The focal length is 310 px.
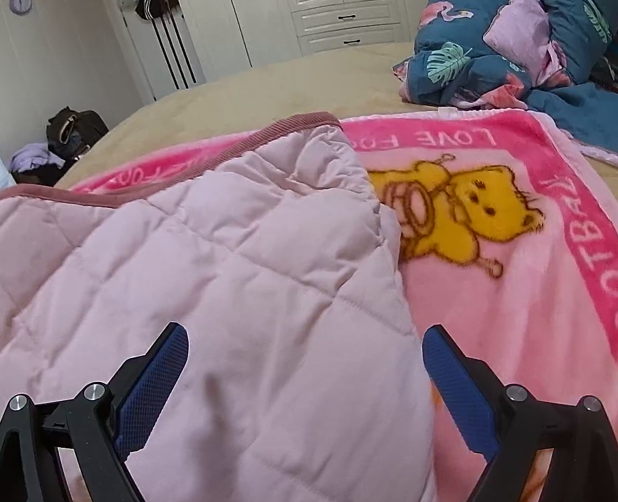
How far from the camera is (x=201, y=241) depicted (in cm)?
19.7

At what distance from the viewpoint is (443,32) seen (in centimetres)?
49.3

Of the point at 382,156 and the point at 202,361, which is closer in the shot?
the point at 202,361

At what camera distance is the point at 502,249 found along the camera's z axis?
246 millimetres

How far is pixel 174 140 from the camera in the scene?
0.709 metres

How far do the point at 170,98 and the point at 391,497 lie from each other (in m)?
1.578

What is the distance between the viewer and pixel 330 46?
6.434 feet

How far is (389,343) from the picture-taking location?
0.142 meters

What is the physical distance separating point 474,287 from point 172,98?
1477mm

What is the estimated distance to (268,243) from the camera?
18.8 cm

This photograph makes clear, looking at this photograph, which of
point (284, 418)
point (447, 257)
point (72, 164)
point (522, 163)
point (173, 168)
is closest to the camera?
point (284, 418)

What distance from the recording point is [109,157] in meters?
0.789

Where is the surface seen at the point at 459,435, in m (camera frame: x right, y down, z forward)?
(0.096, 0.118, 0.153)

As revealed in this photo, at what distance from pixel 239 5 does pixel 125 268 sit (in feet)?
7.874

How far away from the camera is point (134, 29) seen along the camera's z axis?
2.137m

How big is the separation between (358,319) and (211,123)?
751 millimetres

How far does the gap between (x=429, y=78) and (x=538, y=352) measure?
526mm

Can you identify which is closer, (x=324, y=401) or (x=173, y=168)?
(x=324, y=401)

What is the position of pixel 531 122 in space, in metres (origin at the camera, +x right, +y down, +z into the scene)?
(0.371, -0.210, 0.378)

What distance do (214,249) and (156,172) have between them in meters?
0.434

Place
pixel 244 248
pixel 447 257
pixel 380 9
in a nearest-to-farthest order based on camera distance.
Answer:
pixel 244 248
pixel 447 257
pixel 380 9

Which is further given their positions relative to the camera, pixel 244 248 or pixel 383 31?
pixel 383 31

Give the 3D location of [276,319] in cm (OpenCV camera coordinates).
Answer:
(-1.7, 3.5, 15.6)
